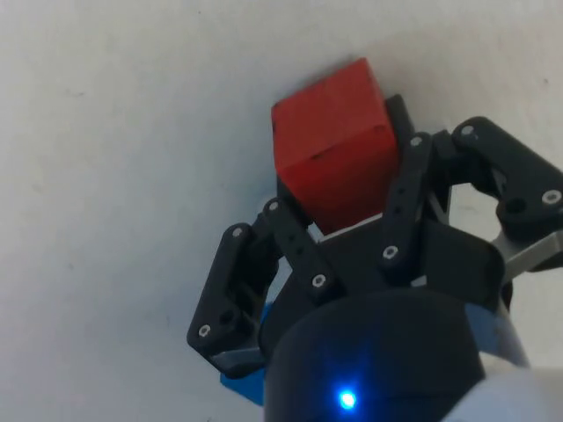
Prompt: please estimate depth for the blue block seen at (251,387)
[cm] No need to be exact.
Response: approx. 38 cm

